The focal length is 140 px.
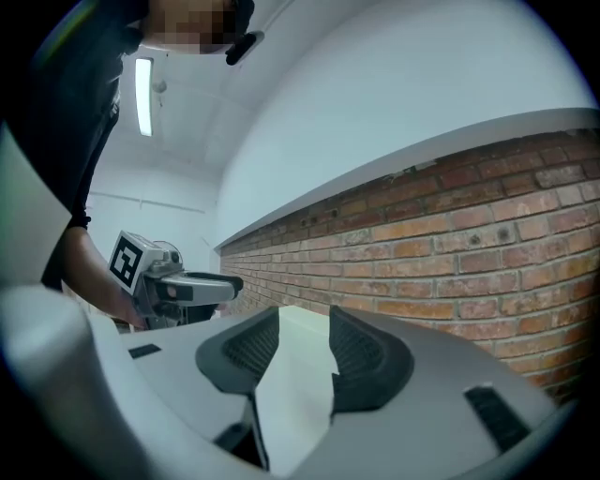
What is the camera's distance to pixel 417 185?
13.61 inches

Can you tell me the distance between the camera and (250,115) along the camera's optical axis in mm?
1587

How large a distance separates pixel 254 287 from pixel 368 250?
3.200 ft

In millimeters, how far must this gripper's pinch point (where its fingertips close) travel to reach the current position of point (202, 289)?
126

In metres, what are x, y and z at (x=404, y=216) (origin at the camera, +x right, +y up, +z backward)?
(0.314, 0.068, -0.375)

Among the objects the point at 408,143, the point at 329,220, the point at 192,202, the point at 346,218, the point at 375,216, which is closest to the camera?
the point at 408,143

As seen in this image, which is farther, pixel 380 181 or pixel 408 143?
pixel 380 181

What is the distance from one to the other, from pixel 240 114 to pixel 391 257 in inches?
96.53

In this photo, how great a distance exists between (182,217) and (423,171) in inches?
122.99

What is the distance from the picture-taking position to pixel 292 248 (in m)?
0.774

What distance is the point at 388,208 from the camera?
1.364 ft

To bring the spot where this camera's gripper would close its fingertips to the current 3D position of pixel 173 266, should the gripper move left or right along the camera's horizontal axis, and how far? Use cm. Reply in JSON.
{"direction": "left", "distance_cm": 20.0}

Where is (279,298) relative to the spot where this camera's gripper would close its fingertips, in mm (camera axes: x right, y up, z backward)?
(-126, -314, -708)

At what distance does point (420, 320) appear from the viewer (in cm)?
29.4

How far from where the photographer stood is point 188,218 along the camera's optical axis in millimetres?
2202

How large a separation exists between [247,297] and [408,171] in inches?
55.11

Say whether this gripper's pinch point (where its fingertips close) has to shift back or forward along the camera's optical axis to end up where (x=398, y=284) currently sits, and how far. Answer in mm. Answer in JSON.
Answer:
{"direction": "forward", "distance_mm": 257}

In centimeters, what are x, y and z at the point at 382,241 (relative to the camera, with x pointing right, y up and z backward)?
(26.3, -1.0, -42.2)

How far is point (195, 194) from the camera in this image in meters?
2.302

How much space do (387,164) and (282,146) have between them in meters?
0.612

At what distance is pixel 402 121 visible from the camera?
25.8 centimetres

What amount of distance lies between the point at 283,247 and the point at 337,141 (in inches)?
24.55

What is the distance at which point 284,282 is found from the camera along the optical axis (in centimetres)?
79.7

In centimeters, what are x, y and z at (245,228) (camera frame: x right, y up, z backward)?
(-42.3, 7.4, -101.2)

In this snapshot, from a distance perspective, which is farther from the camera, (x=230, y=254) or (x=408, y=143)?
(x=230, y=254)

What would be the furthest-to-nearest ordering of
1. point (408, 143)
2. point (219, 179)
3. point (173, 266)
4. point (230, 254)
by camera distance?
point (219, 179) → point (230, 254) → point (408, 143) → point (173, 266)
